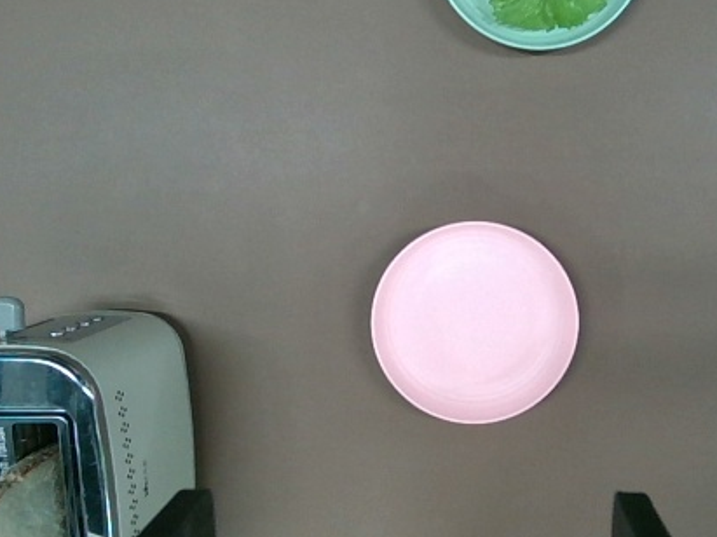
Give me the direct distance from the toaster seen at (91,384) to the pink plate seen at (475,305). About 34.0cm.
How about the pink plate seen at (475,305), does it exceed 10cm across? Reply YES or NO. YES.
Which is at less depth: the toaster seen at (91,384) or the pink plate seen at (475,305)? The toaster.
